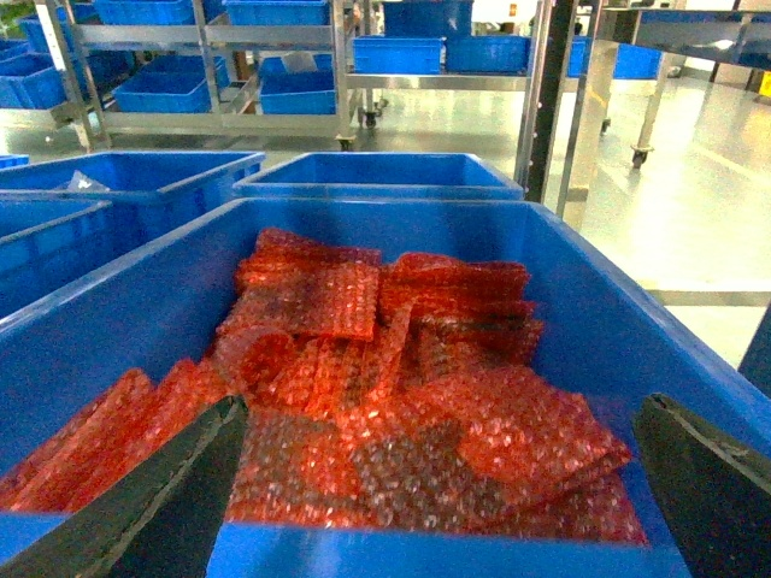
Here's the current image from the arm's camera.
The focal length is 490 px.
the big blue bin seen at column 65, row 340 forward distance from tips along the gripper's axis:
144 mm
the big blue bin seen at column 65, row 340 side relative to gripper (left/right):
Left
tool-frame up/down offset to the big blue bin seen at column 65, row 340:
85 mm down
